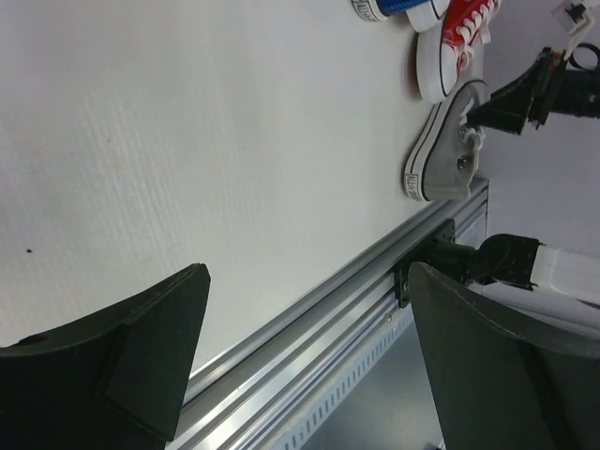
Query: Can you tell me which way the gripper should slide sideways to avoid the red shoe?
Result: left
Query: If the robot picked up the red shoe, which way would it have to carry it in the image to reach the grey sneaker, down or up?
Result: down
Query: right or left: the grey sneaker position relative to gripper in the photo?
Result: right
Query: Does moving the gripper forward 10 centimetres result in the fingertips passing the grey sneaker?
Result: no
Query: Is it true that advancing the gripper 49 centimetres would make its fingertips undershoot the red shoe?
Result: no
